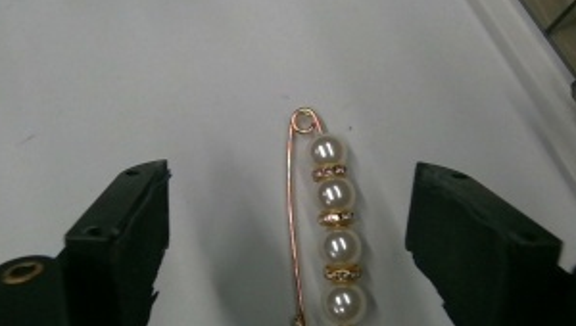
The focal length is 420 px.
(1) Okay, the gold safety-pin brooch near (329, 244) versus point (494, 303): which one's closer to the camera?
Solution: point (494, 303)
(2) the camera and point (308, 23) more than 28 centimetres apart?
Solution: no
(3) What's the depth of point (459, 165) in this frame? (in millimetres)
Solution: 124 millimetres
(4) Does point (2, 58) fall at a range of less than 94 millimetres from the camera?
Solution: no
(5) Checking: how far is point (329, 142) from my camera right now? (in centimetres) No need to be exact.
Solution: 12 centimetres
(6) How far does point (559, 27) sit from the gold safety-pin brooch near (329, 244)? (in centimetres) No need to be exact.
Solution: 9 centimetres
